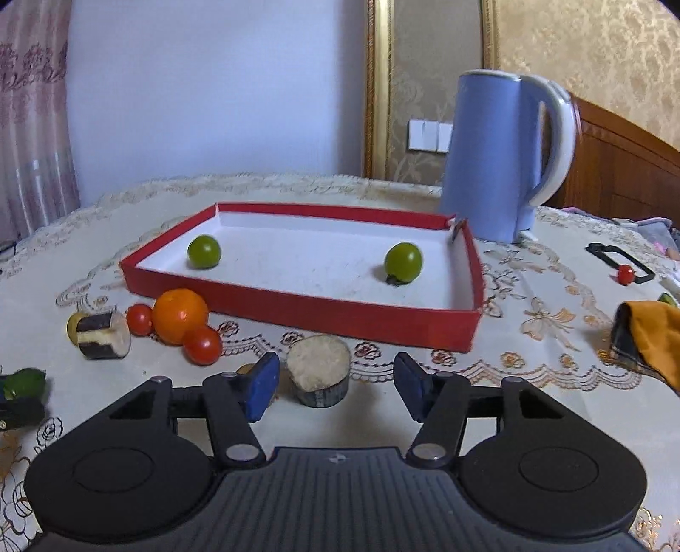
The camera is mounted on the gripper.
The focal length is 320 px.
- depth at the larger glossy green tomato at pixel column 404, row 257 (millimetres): 271
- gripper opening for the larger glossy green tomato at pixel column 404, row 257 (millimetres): 34
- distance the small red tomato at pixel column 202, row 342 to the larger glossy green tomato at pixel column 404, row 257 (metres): 0.177
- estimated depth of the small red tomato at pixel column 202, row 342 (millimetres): 190
